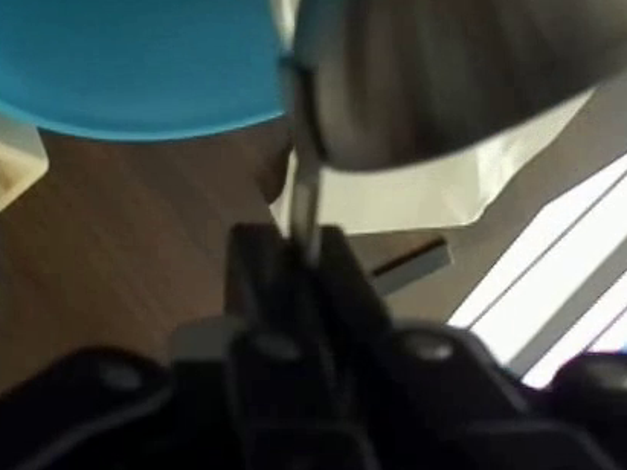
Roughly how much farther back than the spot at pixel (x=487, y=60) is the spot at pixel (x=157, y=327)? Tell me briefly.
Around 378 millimeters, I think.
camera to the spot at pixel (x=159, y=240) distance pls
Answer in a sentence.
It's 457 millimeters away.
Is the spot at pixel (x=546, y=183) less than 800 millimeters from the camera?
yes
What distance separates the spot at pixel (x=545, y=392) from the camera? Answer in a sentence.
It's roughly 132 millimeters from the lens.
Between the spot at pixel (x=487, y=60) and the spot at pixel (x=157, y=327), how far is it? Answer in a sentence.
My estimate is 394 millimeters.
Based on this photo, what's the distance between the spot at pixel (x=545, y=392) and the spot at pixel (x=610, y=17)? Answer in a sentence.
It's about 43 millimeters.
